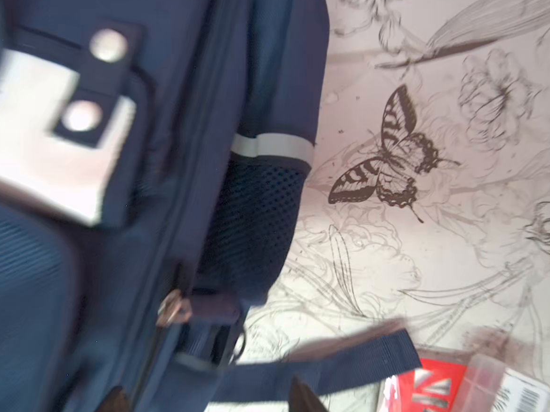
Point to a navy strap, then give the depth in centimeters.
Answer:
[327,368], 22.1 centimeters

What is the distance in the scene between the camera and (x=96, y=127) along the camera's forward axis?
12.9 cm

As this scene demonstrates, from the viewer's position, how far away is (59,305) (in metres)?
0.109

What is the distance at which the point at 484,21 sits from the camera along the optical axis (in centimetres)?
26.5

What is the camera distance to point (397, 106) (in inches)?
9.77

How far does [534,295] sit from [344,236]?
13.7 cm

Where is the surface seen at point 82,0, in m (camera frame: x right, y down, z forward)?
(-0.091, -0.091, 0.139)

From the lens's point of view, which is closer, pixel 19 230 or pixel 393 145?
pixel 19 230

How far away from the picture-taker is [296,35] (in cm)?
16.9

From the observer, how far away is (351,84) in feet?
0.796

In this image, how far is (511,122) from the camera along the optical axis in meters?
0.265

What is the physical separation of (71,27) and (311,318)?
21.2 centimetres

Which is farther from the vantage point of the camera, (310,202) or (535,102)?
(535,102)

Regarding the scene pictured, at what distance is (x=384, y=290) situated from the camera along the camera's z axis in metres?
0.238

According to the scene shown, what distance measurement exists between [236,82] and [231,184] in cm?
4.5

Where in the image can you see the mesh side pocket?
(257, 222)

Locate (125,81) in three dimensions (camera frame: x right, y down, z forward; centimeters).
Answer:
(-6.8, -5.3, 13.7)

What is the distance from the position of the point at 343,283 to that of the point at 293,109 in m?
0.122

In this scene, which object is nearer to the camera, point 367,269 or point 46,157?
point 46,157
